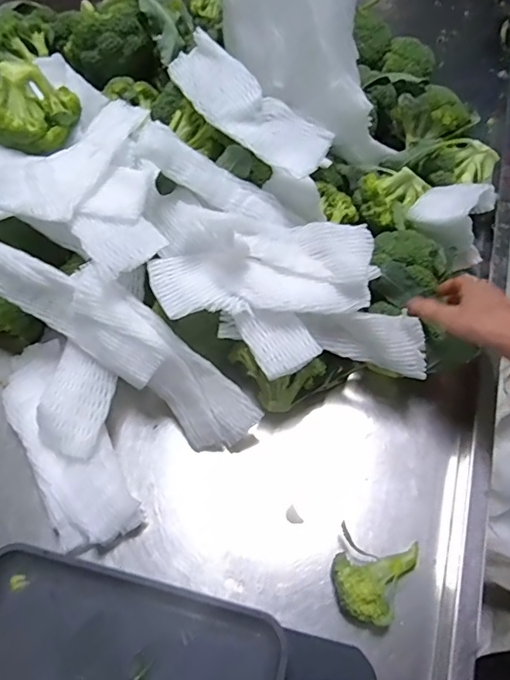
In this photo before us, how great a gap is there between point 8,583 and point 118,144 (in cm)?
45.4

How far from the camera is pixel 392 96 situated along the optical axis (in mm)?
809

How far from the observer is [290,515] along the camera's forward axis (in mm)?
528

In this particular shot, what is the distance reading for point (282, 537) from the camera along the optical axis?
520 millimetres

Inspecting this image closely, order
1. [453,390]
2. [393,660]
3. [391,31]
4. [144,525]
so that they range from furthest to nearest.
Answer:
[391,31], [453,390], [144,525], [393,660]

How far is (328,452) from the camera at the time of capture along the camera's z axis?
590mm

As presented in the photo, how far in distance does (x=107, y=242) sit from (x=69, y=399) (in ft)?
0.570

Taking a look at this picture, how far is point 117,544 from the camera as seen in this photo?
518 mm

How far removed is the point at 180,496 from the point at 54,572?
0.174 metres

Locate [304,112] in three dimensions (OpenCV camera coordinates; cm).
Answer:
(6.8, -31.8, 67.1)

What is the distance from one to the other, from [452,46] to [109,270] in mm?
994

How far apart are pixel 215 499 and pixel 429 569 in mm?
233

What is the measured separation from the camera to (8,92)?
0.553 metres

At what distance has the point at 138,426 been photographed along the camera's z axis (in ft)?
1.918

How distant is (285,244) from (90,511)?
352 mm

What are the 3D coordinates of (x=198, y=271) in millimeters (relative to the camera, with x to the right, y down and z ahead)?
(-60, -73, 513)

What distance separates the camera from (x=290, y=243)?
0.543 meters

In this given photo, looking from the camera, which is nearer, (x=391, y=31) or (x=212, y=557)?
(x=212, y=557)

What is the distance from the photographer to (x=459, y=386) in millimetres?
605

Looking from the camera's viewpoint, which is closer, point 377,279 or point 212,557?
point 212,557

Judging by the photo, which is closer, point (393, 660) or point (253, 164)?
point (393, 660)

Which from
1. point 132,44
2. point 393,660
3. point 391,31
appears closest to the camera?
point 393,660

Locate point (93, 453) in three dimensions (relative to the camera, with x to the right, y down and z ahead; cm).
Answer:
(-17.1, 12.0, 51.5)
